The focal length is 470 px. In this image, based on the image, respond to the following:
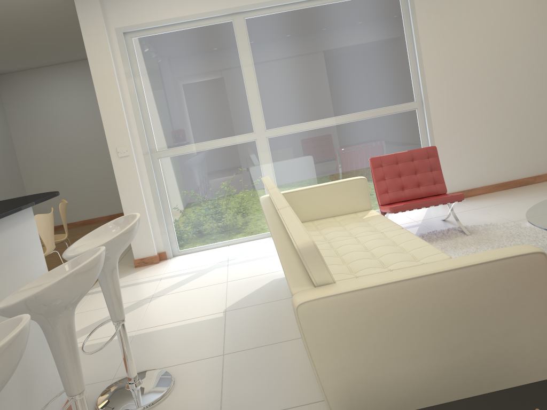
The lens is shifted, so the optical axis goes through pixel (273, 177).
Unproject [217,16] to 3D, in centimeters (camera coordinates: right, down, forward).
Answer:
(-64, -183, 540)

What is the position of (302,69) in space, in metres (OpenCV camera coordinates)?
(0.34, -1.27, 5.56)

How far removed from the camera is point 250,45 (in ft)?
18.0

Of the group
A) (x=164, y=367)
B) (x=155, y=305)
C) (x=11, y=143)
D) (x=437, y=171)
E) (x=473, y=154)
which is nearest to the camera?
(x=164, y=367)

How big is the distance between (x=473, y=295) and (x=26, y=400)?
203cm

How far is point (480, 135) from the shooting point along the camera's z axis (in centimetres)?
575

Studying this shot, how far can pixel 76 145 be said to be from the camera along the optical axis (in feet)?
30.7

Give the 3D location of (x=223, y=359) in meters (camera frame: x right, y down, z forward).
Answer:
(-0.31, 1.13, 2.94)

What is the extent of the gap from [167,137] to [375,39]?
270 cm

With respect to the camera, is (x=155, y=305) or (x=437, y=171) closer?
(x=155, y=305)

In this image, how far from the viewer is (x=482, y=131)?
5750 mm

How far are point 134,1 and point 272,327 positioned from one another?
12.8ft

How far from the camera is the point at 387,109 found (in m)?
5.68

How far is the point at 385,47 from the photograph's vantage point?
561 cm

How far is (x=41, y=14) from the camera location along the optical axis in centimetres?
588

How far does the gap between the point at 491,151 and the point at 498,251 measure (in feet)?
14.5

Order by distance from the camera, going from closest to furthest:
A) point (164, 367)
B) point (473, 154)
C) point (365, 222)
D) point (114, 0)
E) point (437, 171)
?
point (164, 367) < point (365, 222) < point (437, 171) < point (114, 0) < point (473, 154)

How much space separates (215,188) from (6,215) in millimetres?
3525

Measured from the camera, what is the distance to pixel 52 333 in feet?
6.08

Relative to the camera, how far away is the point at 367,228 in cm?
363

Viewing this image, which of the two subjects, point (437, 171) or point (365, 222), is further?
point (437, 171)

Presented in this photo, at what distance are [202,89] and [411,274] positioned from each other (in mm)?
4206

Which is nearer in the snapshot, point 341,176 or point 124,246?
point 124,246
